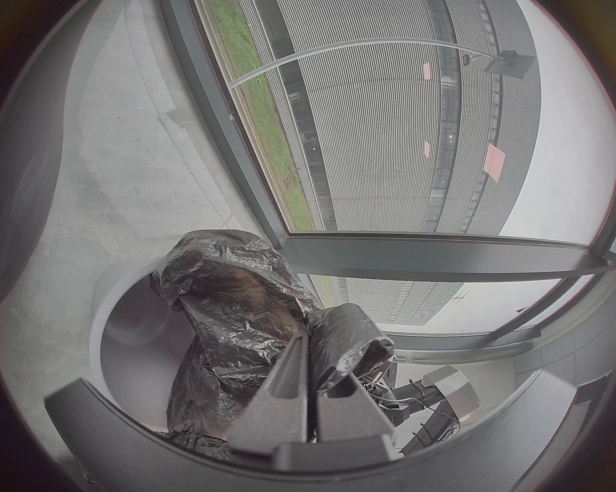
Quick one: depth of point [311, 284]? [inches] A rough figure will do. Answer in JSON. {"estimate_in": 41}
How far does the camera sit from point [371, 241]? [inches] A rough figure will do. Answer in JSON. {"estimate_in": 24}
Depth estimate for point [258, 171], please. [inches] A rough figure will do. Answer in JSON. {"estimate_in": 20}
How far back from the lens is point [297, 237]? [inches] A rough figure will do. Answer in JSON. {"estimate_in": 29}
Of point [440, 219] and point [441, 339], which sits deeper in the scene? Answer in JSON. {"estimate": "point [441, 339]"}
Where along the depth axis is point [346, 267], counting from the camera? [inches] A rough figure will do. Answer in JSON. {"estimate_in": 22}
